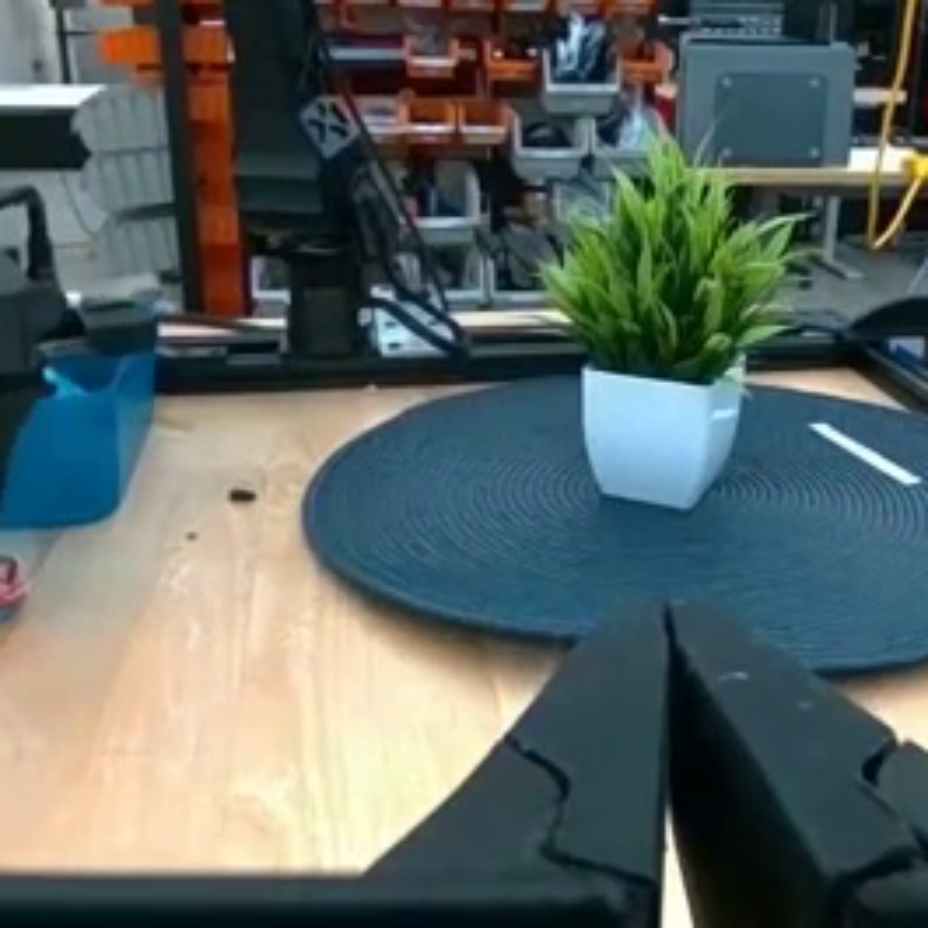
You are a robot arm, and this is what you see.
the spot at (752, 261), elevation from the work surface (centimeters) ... 12.2
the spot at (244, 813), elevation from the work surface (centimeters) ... 0.0
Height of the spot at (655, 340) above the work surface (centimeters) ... 8.4
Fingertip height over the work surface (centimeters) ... 18.7
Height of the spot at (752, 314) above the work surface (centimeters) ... 9.8
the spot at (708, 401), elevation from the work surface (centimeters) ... 5.7
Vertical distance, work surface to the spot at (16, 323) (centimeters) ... 12.4
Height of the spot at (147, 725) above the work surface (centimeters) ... 0.0
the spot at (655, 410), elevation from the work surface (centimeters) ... 5.0
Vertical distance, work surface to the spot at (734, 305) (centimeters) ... 10.3
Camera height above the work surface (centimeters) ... 24.6
